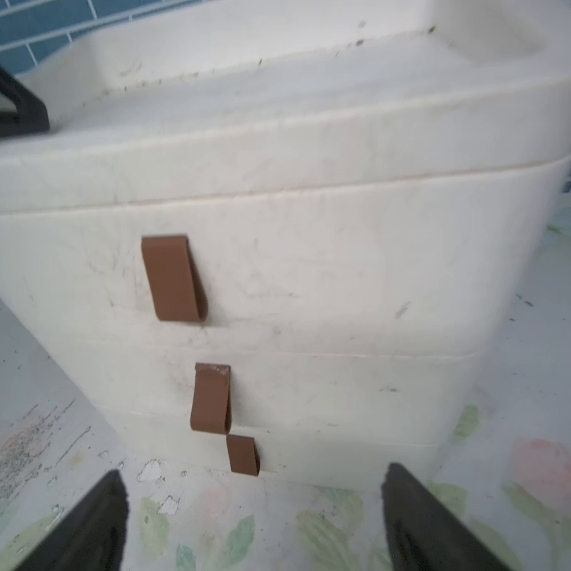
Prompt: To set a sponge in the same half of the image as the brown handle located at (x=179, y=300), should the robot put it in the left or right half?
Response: left

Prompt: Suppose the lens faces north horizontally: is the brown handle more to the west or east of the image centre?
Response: west

